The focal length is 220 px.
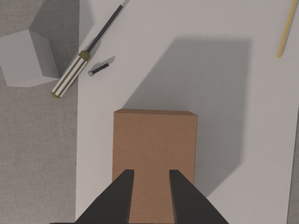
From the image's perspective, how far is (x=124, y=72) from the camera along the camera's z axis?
27.9 centimetres

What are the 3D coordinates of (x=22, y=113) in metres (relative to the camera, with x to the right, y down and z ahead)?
(-0.167, 0.002, 0.288)

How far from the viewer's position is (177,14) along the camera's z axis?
0.271 m

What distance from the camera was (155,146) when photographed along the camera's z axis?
22.9cm

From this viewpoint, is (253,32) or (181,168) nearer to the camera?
(181,168)

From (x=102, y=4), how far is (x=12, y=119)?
190 mm

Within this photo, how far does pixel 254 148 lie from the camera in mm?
283

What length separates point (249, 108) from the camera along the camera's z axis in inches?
10.98

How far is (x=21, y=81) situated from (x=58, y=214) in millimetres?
184

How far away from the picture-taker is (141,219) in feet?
0.775

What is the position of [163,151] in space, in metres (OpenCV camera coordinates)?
(0.014, 0.042, 0.230)

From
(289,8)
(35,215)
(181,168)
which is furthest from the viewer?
(35,215)

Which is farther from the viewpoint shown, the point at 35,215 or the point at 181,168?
the point at 35,215

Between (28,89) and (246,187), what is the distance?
314 millimetres

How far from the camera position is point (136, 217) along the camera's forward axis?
236mm

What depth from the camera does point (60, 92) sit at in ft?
0.888

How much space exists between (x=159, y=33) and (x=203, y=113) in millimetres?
115
